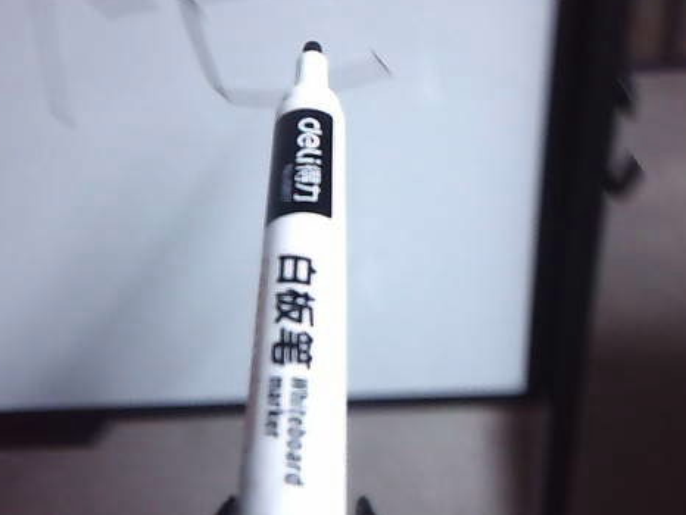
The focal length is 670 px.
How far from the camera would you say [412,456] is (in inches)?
53.57

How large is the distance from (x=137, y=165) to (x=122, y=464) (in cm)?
120.0

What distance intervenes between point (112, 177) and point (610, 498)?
1110mm

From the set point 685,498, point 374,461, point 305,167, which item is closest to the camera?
point 305,167

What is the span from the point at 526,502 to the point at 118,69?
3.678 feet

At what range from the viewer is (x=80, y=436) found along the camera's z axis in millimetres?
507

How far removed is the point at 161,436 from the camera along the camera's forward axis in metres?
1.501

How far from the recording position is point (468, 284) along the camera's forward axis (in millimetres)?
442

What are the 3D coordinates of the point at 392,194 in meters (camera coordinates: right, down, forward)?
(0.030, -0.039, 0.410)

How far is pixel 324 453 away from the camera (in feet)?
0.297

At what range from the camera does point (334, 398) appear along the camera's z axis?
0.318ft

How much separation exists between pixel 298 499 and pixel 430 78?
1.041 ft

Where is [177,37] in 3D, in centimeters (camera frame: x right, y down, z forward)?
(-9.0, -12.0, 36.8)

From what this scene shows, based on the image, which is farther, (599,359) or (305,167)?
(599,359)

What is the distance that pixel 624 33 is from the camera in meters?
0.334

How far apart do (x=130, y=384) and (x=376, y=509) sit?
2.872 feet

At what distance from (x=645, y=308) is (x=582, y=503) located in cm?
61.9

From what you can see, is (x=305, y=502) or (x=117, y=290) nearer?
(x=305, y=502)

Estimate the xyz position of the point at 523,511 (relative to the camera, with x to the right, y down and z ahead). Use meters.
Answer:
(0.328, 0.461, 1.217)

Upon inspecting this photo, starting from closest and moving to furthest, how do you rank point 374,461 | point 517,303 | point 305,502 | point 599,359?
point 305,502 → point 517,303 → point 374,461 → point 599,359

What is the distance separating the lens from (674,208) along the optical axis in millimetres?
1987

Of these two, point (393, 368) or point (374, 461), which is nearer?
point (393, 368)

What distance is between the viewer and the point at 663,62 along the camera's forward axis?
2.877 meters
